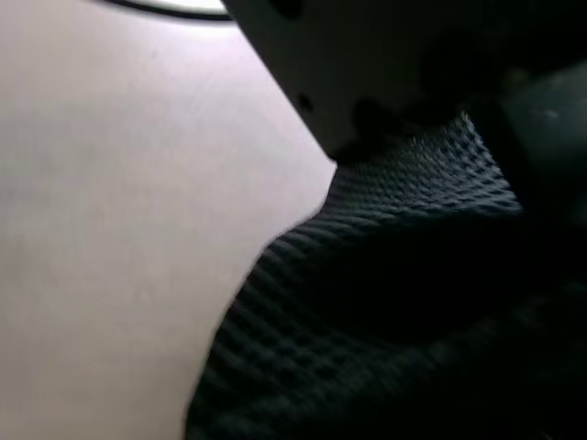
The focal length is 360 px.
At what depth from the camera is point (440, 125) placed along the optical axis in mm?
66

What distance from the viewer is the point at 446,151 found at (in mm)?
87

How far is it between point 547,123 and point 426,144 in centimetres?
4.1

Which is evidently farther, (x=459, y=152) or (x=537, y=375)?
(x=459, y=152)

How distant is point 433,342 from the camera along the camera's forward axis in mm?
54

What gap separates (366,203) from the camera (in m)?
0.08

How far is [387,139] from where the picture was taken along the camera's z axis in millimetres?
89

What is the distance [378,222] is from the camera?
0.07 m

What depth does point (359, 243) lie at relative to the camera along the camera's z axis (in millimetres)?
70

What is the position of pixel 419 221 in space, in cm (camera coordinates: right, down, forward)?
(2.4, 0.0, 6.7)

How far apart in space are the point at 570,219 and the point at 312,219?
0.05m

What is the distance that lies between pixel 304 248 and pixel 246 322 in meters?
0.02

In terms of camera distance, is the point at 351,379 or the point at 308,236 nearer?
the point at 351,379

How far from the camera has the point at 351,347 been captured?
0.05 meters

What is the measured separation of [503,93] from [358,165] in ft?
0.15

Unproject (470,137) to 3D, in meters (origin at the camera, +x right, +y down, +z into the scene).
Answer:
(0.046, -0.021, 0.092)

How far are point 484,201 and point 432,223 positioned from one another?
0.037ft

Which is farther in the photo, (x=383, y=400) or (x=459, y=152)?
(x=459, y=152)

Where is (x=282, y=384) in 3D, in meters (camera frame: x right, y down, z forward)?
(-0.001, 0.023, 0.051)

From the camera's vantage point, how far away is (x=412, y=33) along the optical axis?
0.05m
